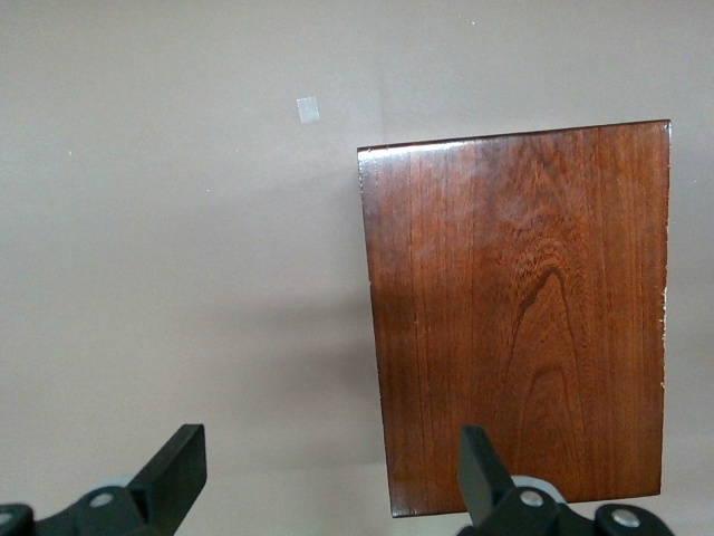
Query: Which is the more faraway one, the spot at pixel (578, 447) or the spot at pixel (318, 198)?
Result: The spot at pixel (318, 198)
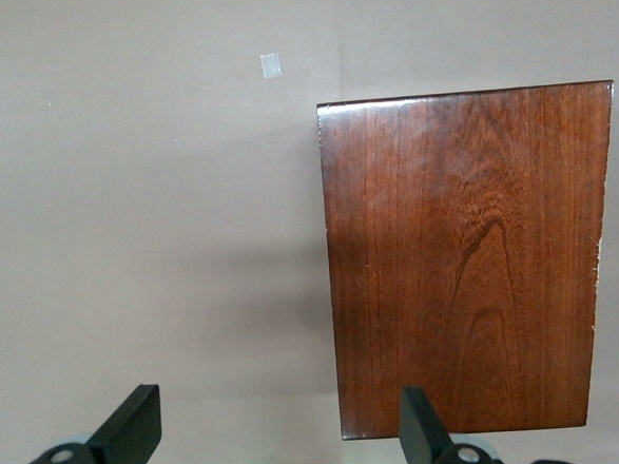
Query: Which is the more faraway one, the spot at pixel (496, 362) or the spot at pixel (43, 22)?
Result: The spot at pixel (43, 22)
